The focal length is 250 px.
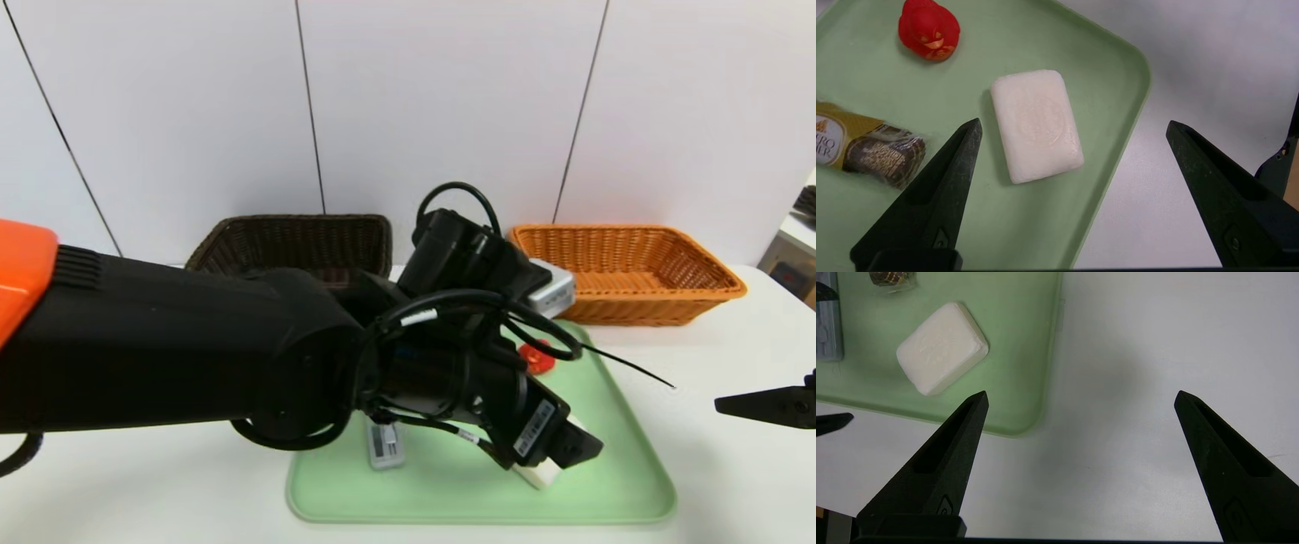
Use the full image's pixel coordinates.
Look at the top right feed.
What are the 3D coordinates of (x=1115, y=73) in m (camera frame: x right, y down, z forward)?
(0.056, -0.060, 0.240)

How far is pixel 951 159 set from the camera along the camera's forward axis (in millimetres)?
92

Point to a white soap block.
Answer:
(1037, 126)

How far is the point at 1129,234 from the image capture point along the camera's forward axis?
0.21 m

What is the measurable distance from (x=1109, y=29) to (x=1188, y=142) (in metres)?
0.18

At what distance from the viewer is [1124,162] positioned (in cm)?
22.6

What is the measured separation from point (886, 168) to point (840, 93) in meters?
0.09

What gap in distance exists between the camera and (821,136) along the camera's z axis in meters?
0.15

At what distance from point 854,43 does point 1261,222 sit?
280 millimetres

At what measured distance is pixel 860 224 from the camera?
0.18 meters

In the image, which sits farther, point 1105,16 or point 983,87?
point 1105,16

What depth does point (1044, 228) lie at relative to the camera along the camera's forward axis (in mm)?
203

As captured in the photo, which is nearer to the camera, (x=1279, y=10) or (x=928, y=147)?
(x=928, y=147)

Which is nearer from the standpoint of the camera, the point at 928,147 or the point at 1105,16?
the point at 928,147

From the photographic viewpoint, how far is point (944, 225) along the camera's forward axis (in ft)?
0.25

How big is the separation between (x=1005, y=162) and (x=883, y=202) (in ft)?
0.31

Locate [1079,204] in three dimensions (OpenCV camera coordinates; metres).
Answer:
(0.019, 0.058, 0.211)

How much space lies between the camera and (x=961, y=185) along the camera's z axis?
93mm

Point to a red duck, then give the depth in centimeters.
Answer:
[928,29], 17.7 centimeters
